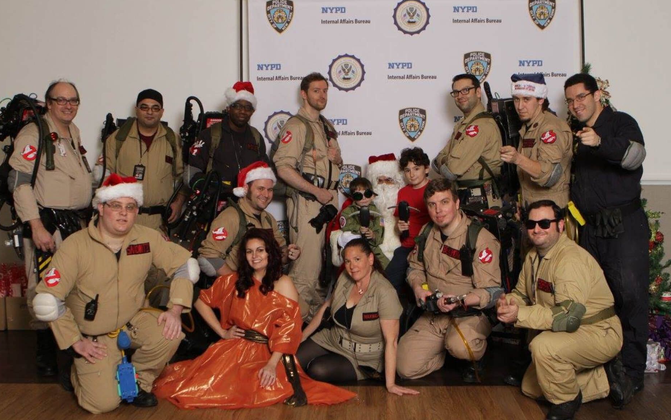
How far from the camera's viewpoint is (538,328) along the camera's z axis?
12.0 feet

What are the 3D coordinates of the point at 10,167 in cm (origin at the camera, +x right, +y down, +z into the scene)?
(-221, -29, 448)

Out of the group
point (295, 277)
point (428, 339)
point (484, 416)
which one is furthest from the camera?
point (295, 277)

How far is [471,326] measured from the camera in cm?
433

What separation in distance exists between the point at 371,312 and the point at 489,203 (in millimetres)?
1333

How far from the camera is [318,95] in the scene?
5.32 meters

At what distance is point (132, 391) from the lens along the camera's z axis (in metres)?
3.85

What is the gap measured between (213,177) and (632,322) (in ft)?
10.2

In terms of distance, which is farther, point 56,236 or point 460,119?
point 460,119

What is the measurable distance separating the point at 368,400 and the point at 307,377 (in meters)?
0.44

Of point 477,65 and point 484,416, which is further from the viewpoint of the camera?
point 477,65

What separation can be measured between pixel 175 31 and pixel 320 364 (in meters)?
3.47

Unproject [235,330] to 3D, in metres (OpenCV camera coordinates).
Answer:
(-0.64, 0.77, 4.19)

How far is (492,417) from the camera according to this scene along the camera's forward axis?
3.71 meters

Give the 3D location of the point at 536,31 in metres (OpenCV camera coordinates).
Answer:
(1.81, -1.60, 5.83)

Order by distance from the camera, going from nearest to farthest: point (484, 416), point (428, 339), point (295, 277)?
1. point (484, 416)
2. point (428, 339)
3. point (295, 277)

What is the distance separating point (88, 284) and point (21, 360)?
4.68 feet

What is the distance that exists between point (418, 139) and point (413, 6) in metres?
1.20

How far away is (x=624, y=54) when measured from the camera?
19.2 feet

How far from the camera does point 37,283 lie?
441 cm

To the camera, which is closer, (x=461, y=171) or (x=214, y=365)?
(x=214, y=365)

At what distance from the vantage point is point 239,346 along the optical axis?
4.13 metres

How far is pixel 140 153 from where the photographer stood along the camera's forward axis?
515 centimetres
